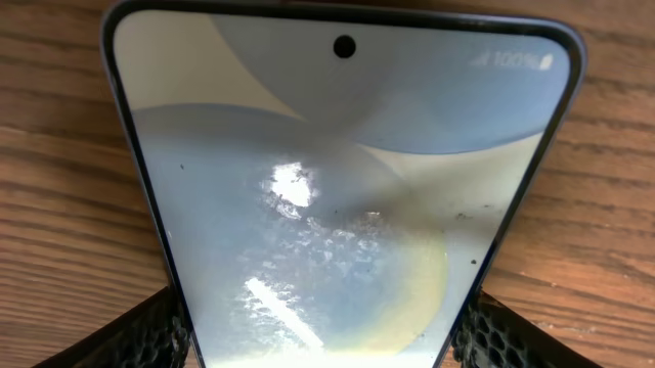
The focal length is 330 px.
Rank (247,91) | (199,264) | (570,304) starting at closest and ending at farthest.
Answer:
(247,91) → (199,264) → (570,304)

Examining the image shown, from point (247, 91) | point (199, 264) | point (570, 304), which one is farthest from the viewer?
point (570, 304)

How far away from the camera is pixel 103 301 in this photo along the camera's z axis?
99 mm

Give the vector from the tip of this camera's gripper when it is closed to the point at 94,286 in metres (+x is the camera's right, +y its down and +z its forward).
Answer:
(-0.067, -0.004, 0.000)

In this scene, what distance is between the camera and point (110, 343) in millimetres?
61

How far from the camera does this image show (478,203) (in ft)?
0.215

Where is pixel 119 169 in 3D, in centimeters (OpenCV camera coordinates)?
(-4.6, -0.3, 7.3)

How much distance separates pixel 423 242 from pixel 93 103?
72 mm

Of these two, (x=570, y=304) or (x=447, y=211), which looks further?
(x=570, y=304)

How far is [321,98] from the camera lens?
5.4 centimetres

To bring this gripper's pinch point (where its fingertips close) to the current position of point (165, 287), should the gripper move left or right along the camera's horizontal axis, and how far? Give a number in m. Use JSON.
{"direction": "left", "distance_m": 0.042}

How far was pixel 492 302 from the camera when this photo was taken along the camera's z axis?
79 mm

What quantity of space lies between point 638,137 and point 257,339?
0.102m

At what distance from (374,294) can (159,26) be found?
69mm

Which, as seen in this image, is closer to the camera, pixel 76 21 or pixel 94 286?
pixel 76 21

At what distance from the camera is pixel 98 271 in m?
0.092

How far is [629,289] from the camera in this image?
0.097 metres

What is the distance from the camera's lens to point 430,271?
7.6 centimetres

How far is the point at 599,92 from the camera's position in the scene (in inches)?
2.49

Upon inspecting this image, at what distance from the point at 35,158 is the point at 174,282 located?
4.1 centimetres

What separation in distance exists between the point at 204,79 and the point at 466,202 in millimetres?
53

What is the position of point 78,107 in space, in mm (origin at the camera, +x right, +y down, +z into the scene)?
(-49, -15, 65)

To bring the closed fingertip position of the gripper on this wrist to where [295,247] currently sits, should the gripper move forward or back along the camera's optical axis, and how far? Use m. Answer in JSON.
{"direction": "back", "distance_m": 0.023}

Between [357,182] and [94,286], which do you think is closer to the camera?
[357,182]

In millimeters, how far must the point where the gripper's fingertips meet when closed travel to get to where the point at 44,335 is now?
96

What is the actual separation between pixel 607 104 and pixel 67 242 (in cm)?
12.8

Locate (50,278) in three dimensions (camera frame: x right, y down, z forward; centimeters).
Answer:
(-7.9, 2.7, 9.3)
